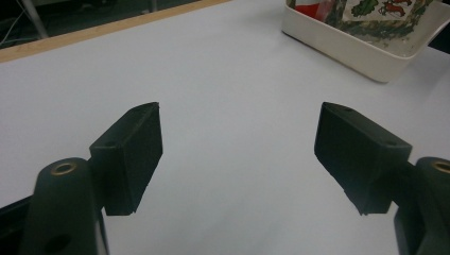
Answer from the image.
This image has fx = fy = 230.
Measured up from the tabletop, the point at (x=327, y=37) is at 3.3 cm.
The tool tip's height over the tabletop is 11.9 cm.
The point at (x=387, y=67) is 3.0 cm above the tabletop.
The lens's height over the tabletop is 19.5 cm.
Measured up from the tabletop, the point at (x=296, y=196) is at 0.0 cm.
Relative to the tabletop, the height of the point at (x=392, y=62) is 3.9 cm.
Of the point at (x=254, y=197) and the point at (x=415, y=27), the point at (x=254, y=197) is lower.
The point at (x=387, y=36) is 4.4 cm above the tabletop.
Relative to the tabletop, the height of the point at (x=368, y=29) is 5.1 cm.
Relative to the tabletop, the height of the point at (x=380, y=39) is 3.7 cm.
